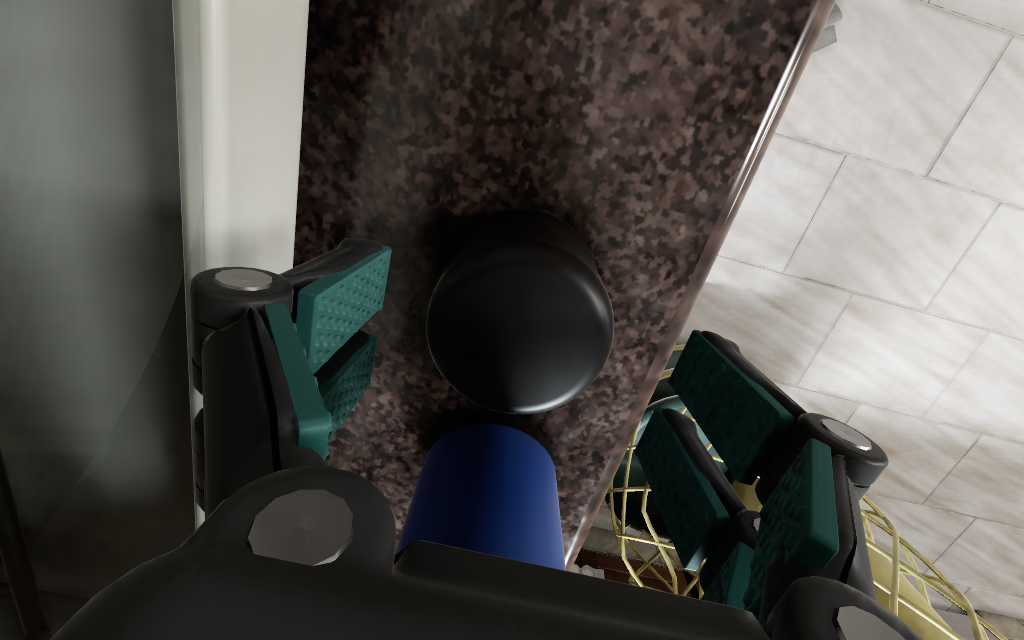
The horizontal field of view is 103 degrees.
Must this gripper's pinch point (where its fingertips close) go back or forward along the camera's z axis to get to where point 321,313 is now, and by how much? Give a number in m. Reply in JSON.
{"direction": "back", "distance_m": 0.044}

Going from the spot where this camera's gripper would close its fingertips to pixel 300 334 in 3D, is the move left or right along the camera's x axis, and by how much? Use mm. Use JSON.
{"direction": "left", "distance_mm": 47}

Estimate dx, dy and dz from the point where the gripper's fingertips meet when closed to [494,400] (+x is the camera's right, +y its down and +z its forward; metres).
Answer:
(-0.011, 0.015, 0.025)

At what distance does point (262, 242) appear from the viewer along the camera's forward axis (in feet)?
0.466

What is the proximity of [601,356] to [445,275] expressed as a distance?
0.062 meters

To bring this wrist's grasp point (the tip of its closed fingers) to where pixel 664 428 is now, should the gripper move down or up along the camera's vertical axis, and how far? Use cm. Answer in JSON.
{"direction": "down", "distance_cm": 1.9}

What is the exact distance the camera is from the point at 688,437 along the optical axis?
0.412ft

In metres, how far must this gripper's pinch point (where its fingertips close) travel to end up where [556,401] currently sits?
0.032

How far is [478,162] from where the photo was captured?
18.3 cm

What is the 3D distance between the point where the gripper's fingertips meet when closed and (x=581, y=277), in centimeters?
3.6

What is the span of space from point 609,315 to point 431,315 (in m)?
0.062

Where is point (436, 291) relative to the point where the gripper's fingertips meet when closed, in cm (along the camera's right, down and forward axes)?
(-3.0, -2.5, 1.3)

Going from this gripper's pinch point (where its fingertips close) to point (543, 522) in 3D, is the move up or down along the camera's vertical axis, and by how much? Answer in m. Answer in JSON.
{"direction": "down", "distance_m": 0.071}

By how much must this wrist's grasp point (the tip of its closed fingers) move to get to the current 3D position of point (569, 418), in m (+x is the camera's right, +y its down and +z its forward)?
(0.029, 0.041, 0.106)

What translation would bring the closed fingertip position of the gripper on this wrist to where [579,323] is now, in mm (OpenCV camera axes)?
(19, -14, 12)

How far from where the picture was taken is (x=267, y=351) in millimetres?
59

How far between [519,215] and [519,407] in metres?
0.081

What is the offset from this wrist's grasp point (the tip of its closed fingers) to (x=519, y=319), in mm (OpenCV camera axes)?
(-1, -16, 12)

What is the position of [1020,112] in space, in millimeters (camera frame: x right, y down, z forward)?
(1181, -482, 949)

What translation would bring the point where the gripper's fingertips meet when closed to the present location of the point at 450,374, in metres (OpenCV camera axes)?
(-0.027, 0.004, 0.021)
